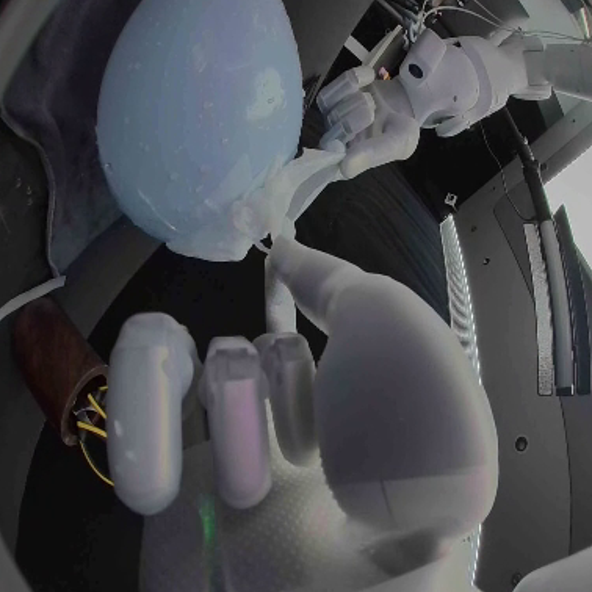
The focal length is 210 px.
From the look of it, point column 459, row 315 is 1.57 metres from the camera.
Of the two, point column 389, row 210 and point column 348, row 191, the farther is point column 389, row 210.
The estimated depth of point column 480, row 285 from the camera is 1.51 metres.
A string stretched from point column 459, row 315 to point column 425, row 288 would measure 0.49 metres.
